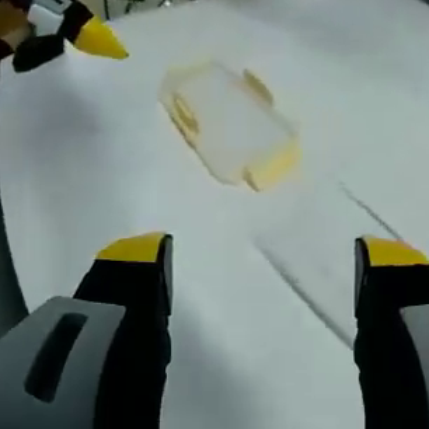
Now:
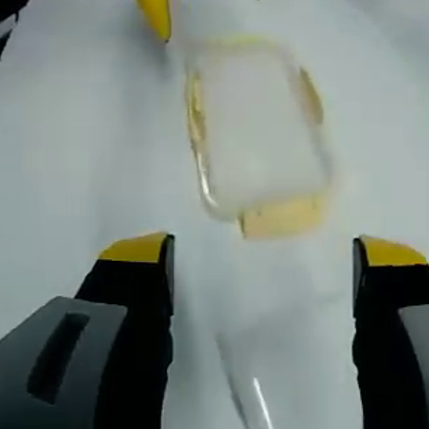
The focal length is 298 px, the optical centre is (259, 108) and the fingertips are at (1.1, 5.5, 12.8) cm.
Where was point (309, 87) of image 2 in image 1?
[255, 82]
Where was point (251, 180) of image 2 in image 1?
[240, 153]
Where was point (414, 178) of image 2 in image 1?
[354, 123]
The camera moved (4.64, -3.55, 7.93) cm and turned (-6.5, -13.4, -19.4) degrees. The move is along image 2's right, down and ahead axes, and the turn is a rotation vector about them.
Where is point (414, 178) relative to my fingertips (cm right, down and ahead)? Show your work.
In image 1: (354, 123)
Lens distortion: too large to triangulate
Estimated depth ≈ 24.4 cm
Right of the camera ≈ 14.4 cm
Down from the camera ≈ 6.6 cm
From the fingertips = (right, down, depth) - fingertips = (14.4, 6.6, 24.4) - (1.1, 5.5, 12.8) = (13.3, 1.1, 11.6) cm
Between the fingers? no
